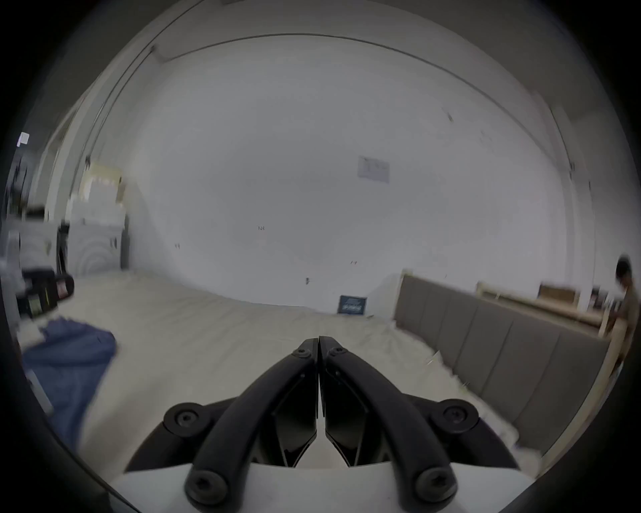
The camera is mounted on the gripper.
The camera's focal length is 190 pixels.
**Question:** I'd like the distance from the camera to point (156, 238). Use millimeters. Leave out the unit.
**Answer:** 1087

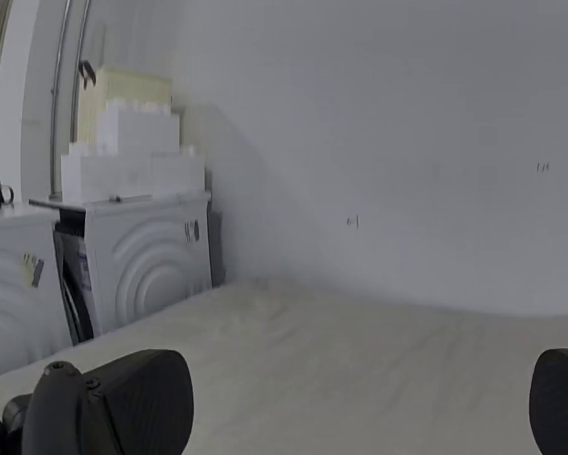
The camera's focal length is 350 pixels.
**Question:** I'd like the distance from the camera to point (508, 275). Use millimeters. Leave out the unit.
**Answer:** 965

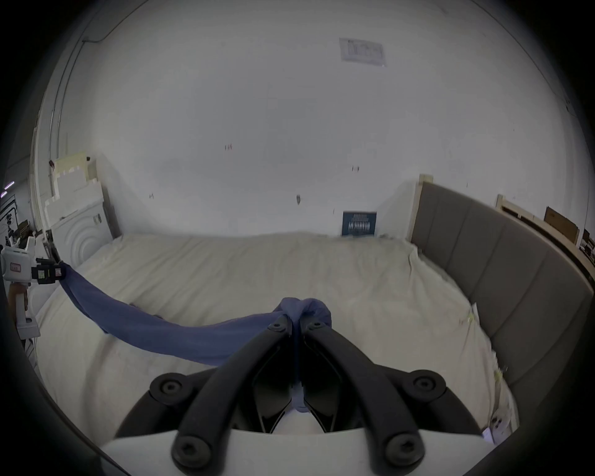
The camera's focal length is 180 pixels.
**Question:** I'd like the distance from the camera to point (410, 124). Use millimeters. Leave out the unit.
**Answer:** 618

